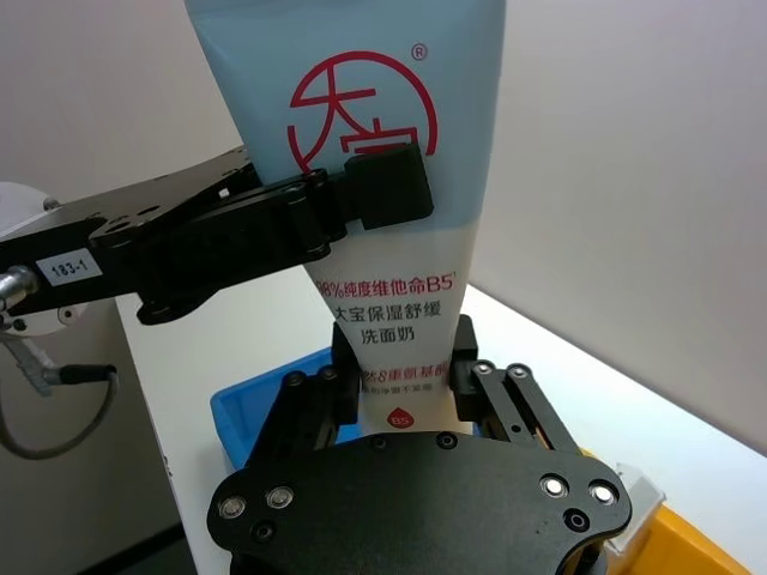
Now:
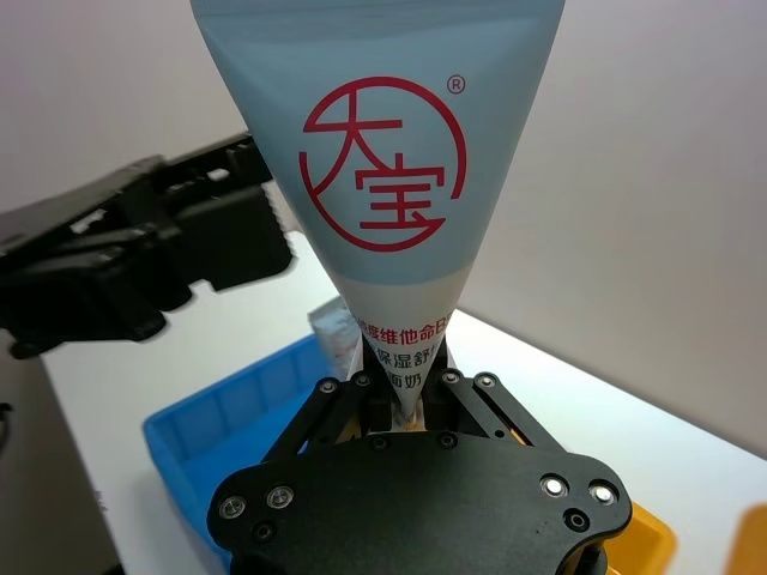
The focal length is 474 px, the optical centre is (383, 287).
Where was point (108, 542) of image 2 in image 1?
[166, 504]
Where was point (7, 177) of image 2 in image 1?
[108, 159]
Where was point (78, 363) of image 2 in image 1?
[155, 335]
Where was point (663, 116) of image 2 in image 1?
out of view
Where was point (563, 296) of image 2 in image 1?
[639, 312]
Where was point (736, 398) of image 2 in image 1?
out of view
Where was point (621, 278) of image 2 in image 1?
[706, 299]
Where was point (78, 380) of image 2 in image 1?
[154, 351]
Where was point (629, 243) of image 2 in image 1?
[720, 262]
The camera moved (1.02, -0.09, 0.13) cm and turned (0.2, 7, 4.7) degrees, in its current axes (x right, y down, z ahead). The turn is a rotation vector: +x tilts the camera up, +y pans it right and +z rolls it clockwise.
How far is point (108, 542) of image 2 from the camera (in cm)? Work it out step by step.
In image 1: (166, 504)
Lens distortion: small
Corrected for the turn = (166, 504) rotated by (-0.2, -7, -4.7) degrees = (112, 541)
Parallax in x = 112 - 108 = 4 px, too small to triangulate
Depth by eye: about 106.3 cm
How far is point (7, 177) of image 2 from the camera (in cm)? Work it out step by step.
In image 1: (108, 159)
Lens distortion: small
Corrected for the turn = (108, 159) rotated by (-0.2, -7, -4.7) degrees = (14, 177)
Parallax in x = 14 - 7 = 7 px, too small to triangulate
Depth by eye: about 69.6 cm
